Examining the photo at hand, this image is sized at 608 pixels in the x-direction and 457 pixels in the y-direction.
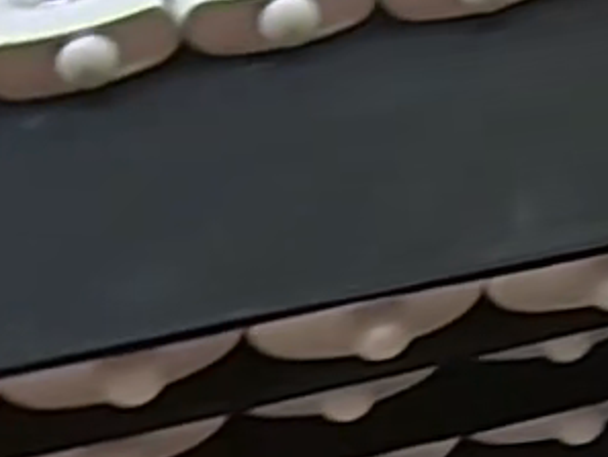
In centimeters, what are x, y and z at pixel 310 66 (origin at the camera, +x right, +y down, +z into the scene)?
(0.2, -4.8, 35.2)

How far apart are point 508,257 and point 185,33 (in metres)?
0.13

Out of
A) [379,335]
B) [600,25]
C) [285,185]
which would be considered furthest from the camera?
[600,25]

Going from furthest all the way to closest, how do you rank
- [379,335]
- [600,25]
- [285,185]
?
1. [600,25]
2. [285,185]
3. [379,335]

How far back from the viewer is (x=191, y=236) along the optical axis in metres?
0.30

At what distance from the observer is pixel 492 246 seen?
0.927 ft

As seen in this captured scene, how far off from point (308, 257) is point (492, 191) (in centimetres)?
4.9

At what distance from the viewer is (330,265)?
0.29 metres

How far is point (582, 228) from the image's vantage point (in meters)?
0.28

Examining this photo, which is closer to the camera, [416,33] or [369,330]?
[369,330]

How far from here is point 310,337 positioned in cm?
28.9

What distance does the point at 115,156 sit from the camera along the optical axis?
33.1 cm

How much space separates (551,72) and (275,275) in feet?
0.34

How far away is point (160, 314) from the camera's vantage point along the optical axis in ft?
0.93

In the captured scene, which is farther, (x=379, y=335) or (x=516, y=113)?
(x=516, y=113)

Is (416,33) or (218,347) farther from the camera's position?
(416,33)

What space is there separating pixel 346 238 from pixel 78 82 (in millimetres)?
100

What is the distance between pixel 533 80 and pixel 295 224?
8.2 cm

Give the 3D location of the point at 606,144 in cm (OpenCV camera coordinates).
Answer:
(7.8, -2.2, 30.0)

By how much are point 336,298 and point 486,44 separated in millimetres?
106

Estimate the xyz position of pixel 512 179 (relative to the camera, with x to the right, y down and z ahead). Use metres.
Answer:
(0.052, -0.012, 0.297)

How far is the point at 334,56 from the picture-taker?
1.162 ft

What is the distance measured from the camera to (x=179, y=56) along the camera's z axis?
361 millimetres
